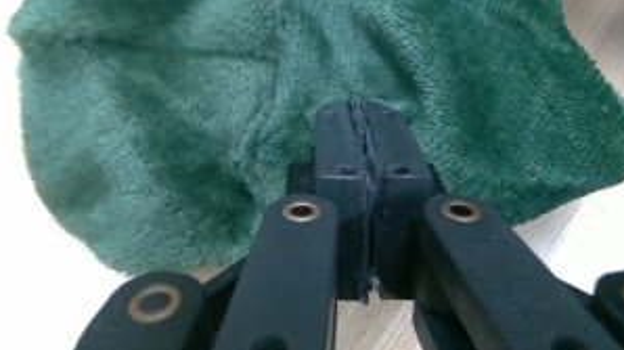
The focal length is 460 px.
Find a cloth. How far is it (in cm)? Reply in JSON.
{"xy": [283, 51], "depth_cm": 13.7}
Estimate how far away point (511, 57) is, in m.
0.126
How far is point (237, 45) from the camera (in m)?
0.137
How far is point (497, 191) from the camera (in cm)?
10.0
